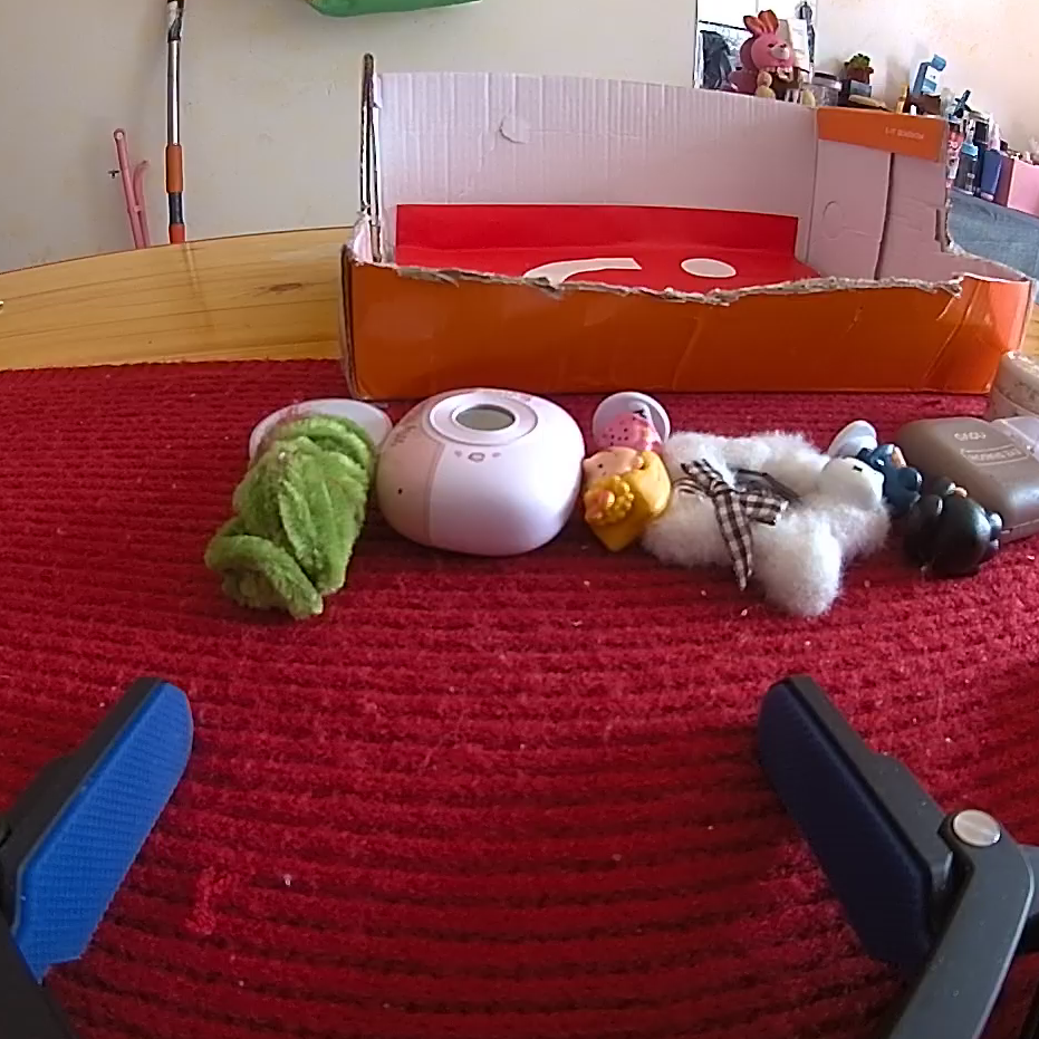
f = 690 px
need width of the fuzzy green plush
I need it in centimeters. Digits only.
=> 2.6
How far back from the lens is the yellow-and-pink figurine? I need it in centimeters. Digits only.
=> 14.2
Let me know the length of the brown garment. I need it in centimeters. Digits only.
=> Not in the image.
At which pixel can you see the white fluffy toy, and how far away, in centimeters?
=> (763, 523), 13.5cm
